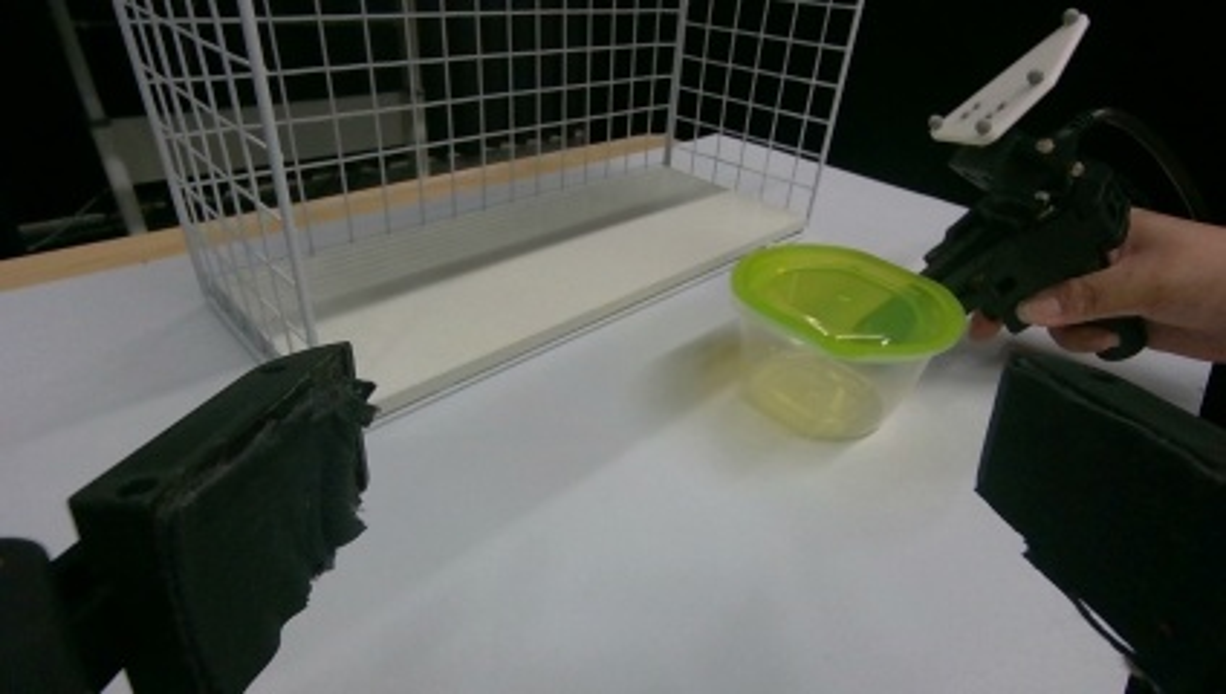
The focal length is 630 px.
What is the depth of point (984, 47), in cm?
72.7
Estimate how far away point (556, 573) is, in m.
0.224
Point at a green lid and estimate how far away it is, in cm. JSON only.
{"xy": [874, 313], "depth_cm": 31.7}
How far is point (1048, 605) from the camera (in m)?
0.229
